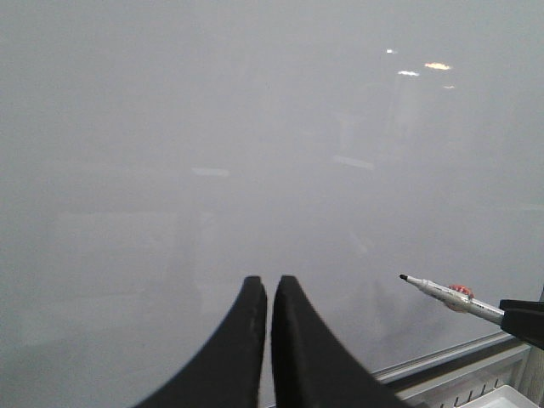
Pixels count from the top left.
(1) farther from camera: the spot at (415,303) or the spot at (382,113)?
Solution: The spot at (415,303) is further.
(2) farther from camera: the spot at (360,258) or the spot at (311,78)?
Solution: The spot at (360,258) is further.
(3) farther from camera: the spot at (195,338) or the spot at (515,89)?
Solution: The spot at (515,89) is further.
